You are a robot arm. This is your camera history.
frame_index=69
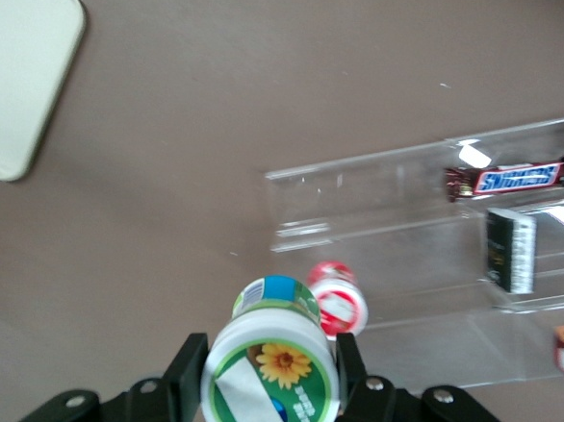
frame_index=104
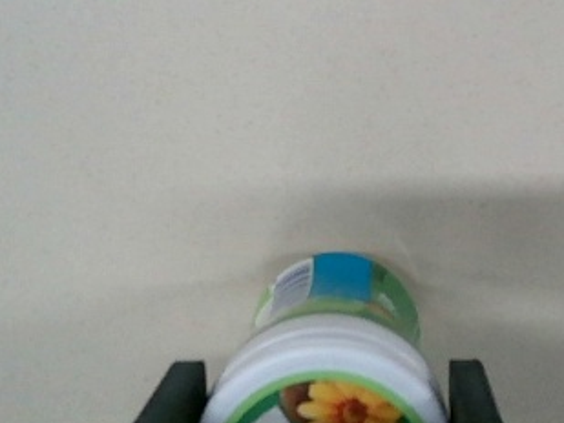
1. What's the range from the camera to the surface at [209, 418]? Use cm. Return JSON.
{"value_cm": 14.6}
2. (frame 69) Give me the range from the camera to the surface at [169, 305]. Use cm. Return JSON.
{"value_cm": 53.1}
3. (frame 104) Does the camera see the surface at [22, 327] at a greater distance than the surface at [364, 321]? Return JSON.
{"value": true}
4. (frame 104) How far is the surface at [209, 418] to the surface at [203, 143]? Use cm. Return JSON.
{"value_cm": 10.4}
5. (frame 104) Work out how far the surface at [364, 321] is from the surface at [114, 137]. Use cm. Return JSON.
{"value_cm": 11.6}
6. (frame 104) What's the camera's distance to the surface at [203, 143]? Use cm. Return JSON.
{"value_cm": 22.9}
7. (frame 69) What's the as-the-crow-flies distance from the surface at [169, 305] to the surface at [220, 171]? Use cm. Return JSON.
{"value_cm": 20.6}
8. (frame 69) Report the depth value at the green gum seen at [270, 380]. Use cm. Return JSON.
{"value_cm": 13.6}
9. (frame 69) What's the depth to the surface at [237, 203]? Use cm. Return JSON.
{"value_cm": 50.1}
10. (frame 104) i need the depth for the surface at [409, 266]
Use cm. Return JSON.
{"value_cm": 22.7}
